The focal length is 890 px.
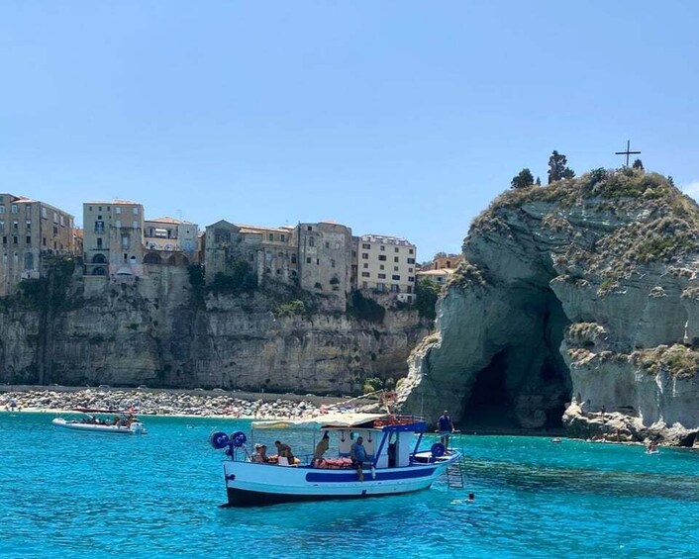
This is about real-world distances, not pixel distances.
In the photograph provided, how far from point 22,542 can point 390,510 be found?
38.8 ft

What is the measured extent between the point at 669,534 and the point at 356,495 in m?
10.3

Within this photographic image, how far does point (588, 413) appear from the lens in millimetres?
59906

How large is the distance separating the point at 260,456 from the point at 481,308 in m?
39.8

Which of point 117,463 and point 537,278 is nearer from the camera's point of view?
point 117,463

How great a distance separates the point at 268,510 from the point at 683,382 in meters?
32.5

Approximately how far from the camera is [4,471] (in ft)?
123

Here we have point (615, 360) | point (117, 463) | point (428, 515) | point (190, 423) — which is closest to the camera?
point (428, 515)

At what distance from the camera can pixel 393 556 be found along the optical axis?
22438mm

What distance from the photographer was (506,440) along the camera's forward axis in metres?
60.9

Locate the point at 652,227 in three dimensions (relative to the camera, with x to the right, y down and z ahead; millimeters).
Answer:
(20645, -3570, 60344)

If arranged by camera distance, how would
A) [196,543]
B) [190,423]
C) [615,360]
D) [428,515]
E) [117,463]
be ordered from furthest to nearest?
[190,423] → [615,360] → [117,463] → [428,515] → [196,543]

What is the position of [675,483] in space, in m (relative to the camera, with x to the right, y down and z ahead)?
(13.54, 8.46, 36.81)

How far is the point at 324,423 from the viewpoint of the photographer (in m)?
32.1

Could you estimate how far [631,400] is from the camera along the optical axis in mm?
57875

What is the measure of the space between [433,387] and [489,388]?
10.9 m

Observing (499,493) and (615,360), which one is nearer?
(499,493)

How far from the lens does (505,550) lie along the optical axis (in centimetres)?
2339

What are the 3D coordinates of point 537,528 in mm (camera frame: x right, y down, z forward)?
(5576, 7415, 26359)

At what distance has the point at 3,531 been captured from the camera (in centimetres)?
2428

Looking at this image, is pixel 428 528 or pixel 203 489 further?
pixel 203 489

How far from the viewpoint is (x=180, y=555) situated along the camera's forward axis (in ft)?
71.4

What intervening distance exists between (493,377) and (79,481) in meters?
49.6
